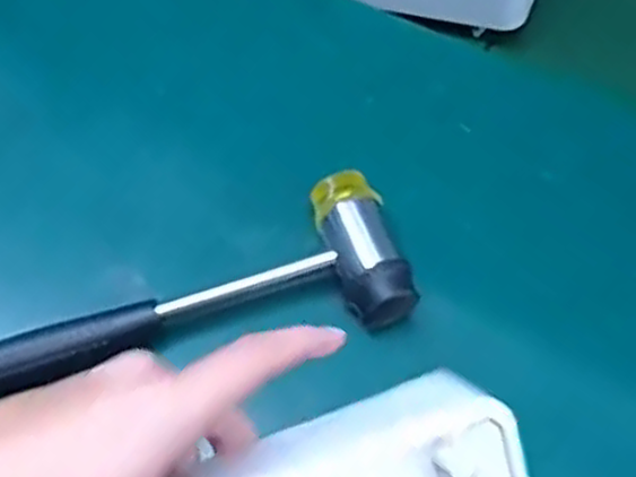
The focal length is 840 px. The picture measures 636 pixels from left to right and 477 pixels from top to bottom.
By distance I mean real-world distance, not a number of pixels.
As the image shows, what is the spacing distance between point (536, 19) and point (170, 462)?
400 mm

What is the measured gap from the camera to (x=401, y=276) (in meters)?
0.408

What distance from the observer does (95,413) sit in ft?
0.877

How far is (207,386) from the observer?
27.5 centimetres

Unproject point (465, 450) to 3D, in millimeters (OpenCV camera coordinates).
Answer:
(54, 77, 308)

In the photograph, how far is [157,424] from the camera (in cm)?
26.6

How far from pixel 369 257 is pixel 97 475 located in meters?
0.186

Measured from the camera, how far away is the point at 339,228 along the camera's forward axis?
0.419 meters

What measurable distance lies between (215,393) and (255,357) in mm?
19

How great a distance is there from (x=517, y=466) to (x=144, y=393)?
144 millimetres

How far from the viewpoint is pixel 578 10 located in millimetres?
552

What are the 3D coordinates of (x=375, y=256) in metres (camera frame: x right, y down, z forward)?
(0.028, 0.008, 0.409)

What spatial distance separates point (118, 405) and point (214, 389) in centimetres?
3.1

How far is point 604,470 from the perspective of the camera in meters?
0.497

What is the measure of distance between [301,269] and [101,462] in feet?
0.587

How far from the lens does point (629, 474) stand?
1.609ft

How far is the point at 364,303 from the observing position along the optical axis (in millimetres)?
404

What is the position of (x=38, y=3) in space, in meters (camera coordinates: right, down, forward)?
(-0.186, -0.156, 0.551)
